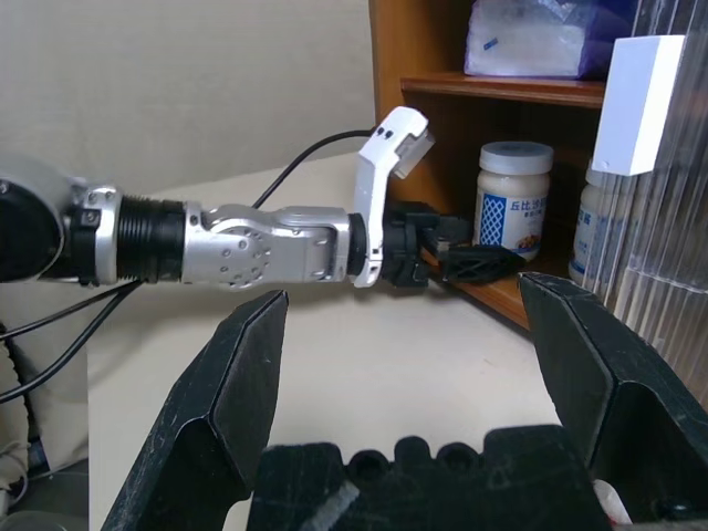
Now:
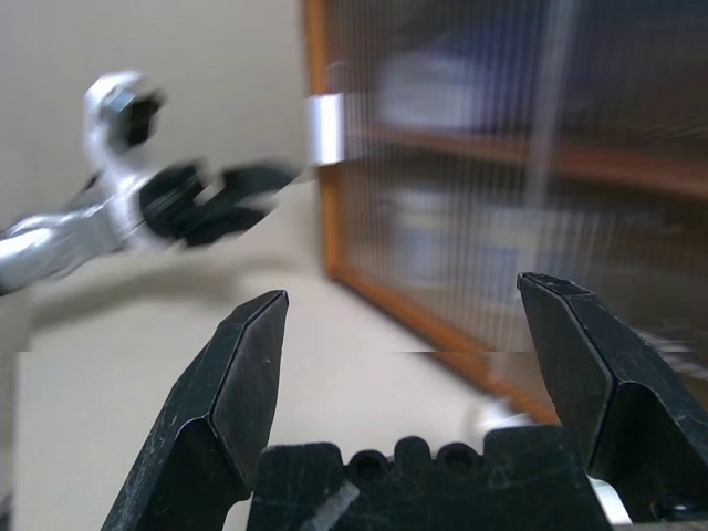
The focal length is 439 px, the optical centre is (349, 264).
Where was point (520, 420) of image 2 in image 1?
hidden
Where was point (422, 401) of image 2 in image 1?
[506, 384]
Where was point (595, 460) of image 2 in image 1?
on the gripper
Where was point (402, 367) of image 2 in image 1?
[479, 348]
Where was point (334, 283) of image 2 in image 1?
hidden
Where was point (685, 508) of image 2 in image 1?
on the gripper
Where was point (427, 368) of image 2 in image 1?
[507, 349]
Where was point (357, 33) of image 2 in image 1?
out of view
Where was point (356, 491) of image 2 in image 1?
on the gripper
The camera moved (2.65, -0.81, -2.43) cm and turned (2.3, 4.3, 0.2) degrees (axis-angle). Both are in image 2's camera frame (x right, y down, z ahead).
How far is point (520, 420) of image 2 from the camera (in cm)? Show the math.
Match in image 1: hidden, so can't triangulate
Depth ≈ 25.2 cm
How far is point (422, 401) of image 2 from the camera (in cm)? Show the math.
Match in image 1: (506, 384)
Lens distortion: small
Corrected for the turn = (506, 384) rotated by (-2.3, -4.3, -0.2) degrees = (472, 400)
Disparity in x = 472 - 422 = 50 px
Pixels from centre = 472 - 349 = 123 px
Depth = (focal length × move right - pixels from centre × move ahead) / disparity = (439 × 2.65 - 123 × (-2.43)) / 50 = (1163.35 - (-298.89)) / 50 = 1462.24 / 50 = 29.2 cm
